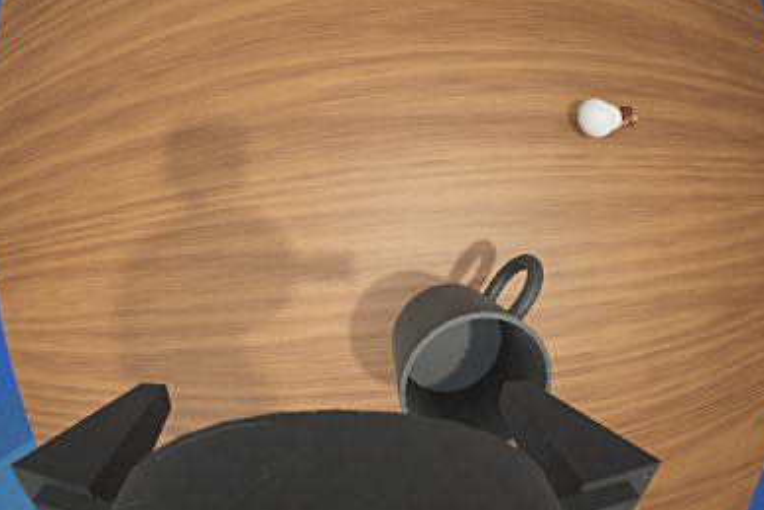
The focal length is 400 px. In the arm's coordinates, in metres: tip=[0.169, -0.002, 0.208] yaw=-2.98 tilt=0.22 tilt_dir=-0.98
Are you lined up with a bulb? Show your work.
Bulb: at (603, 117)
Where the gripper would land: (359, 287)
Gap right in the picture ≈ 0.177 m
Gap up in the picture ≈ 0.126 m
Picture right, in the arm's axes = (cos(yaw), sin(yaw)) = (cos(-2.98), sin(-2.98)) = (-0.987, -0.161)
Picture up, in the arm's axes = (-sin(yaw), cos(yaw)) = (0.161, -0.987)
Move = gap right × picture right + gap up × picture up = 0.177 × (-0.987, -0.161) + 0.126 × (0.161, -0.987) = (-0.154, -0.153) m
Target = tip + move = (0.169, -0.002) + (-0.154, -0.153) = (0.015, -0.155) m
Distance to move = √((-0.154)² + (-0.153)²) = 0.217 m
Lined up (within 0.02 m)? 0.217 ≥ 0.02, so no
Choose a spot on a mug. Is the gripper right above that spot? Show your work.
Mug: at (469, 349)
Where the gripper would land: (359, 287)
Gap right in the picture ≈ 0.082 m
Gap up in the picture ≈ -0.045 m
Picture right, in the arm's axes = (cos(yaw), sin(yaw)) = (cos(-2.98), sin(-2.98)) = (-0.987, -0.161)
Picture up, in the arm's axes = (-sin(yaw), cos(yaw)) = (0.161, -0.987)
Move = gap right × picture right + gap up × picture up = 0.082 × (-0.987, -0.161) + (-0.045) × (0.161, -0.987) = (-0.088, 0.031) m
Target = tip + move = (0.169, -0.002) + (-0.088, 0.031) = (0.081, 0.029) m
Distance to move = √((-0.088)² + 0.031²) = 0.093 m
Lined up (within 0.02 m)? 0.093 ≥ 0.02, so no
